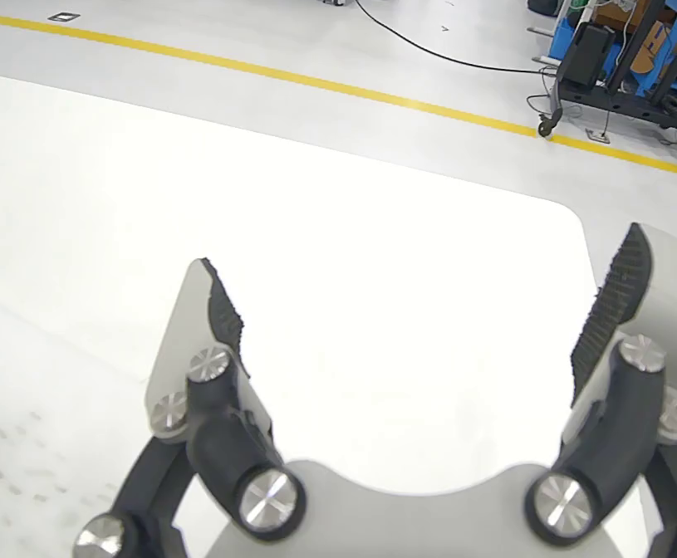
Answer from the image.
**Work out which of the spot at <306, 401> and the spot at <423, 236> is closer to the camera.**
The spot at <306, 401>

**Work out which of the spot at <42, 296> and the spot at <414, 66> is closer to the camera.**
The spot at <42, 296>

**Work out which of the spot at <105, 30> and the spot at <77, 111> is closer to the camera.**
The spot at <77, 111>

